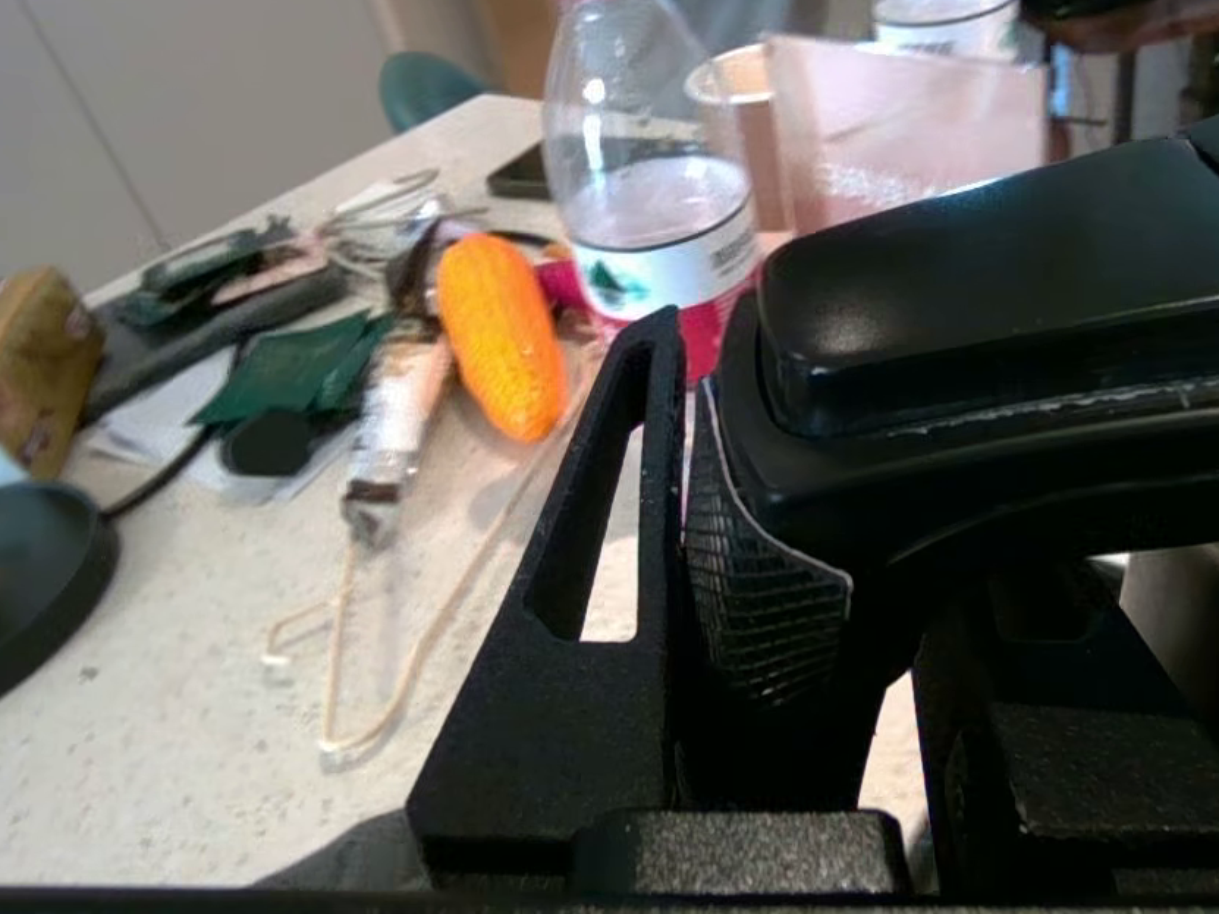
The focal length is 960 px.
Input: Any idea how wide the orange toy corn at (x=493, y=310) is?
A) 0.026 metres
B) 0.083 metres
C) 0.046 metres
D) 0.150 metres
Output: C
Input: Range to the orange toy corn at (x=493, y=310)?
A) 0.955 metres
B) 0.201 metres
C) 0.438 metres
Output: C
